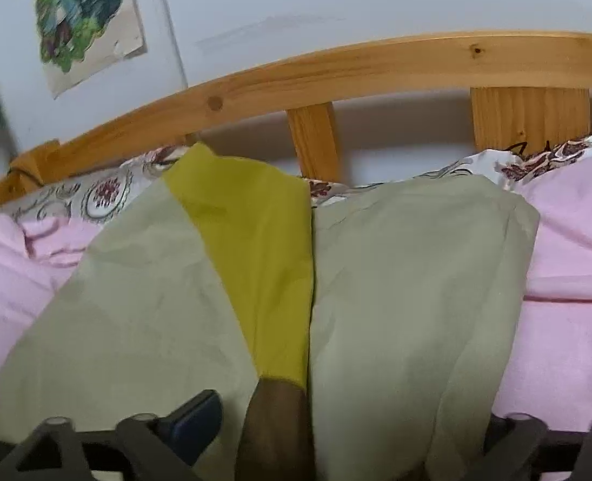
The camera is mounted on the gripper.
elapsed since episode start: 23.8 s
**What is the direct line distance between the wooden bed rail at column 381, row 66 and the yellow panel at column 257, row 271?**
about 9.9 inches

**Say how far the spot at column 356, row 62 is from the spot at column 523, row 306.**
about 10.9 inches

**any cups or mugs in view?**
No, none visible.

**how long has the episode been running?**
It has been running for 23.8 s.

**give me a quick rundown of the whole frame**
A greenish-beige fabric item with a mustard section and a brown patch fills the middle, with dark gripper parts at the bottom corners. Pink fabric and a patterned cloth lie behind it. A curved wooden rail runs across the back, and part of a colourful picture shows on the wall at top left.

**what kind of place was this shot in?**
It looks like a bed with a wooden headboard against a pale wall.

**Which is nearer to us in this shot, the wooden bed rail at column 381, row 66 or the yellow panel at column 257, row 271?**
the yellow panel

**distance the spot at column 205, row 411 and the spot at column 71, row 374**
about 3.5 inches

